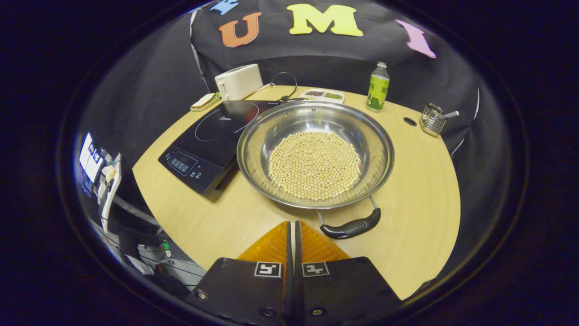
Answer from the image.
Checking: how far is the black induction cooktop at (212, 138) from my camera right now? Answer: 32.1 cm
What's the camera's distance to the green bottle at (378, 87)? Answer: 33.4 cm
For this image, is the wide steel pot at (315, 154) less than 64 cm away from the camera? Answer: yes
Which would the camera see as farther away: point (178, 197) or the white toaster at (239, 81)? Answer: the white toaster at (239, 81)
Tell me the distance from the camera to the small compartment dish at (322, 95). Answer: 49.4 cm
